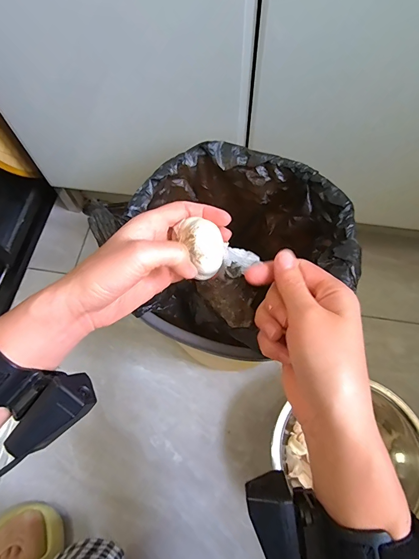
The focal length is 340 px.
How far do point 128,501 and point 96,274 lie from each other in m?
0.41

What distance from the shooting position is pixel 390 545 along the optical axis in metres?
0.18

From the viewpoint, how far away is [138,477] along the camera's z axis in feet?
1.65

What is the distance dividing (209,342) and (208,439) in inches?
11.13

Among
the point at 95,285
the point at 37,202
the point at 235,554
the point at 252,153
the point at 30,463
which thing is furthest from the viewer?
the point at 37,202

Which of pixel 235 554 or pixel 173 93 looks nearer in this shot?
pixel 235 554

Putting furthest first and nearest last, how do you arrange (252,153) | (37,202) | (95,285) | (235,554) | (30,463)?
(37,202) → (30,463) → (235,554) → (252,153) → (95,285)

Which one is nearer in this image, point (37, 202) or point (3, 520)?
point (3, 520)

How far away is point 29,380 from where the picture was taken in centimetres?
25.3

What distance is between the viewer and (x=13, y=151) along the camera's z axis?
563mm

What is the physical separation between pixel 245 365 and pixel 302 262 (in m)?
0.32

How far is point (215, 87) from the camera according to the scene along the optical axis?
0.71m

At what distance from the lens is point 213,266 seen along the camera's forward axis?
281mm

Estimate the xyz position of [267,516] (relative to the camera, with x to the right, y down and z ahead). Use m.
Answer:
(0.037, 0.149, 0.216)

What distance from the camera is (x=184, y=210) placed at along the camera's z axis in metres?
0.29

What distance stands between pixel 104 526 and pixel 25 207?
21.17 inches

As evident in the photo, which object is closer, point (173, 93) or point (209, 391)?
point (209, 391)

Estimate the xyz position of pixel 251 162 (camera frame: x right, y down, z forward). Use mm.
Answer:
(47, -130, 384)

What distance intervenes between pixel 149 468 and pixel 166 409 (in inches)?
3.25

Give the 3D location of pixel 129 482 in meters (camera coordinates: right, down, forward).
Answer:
(-0.117, 0.296, 0.500)

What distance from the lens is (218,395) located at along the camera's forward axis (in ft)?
1.78

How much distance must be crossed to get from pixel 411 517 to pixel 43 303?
263 mm

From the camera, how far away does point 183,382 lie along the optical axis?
0.55m
